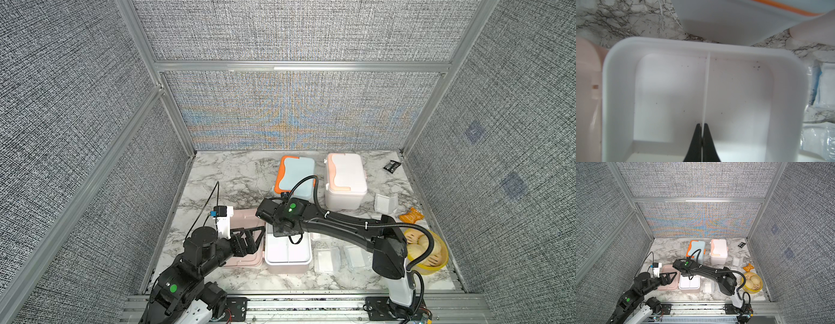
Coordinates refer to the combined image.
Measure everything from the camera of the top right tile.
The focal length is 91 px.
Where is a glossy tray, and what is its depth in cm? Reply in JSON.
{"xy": [667, 91], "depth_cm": 9.9}
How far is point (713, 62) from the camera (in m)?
0.098
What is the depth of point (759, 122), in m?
0.101
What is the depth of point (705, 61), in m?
0.097
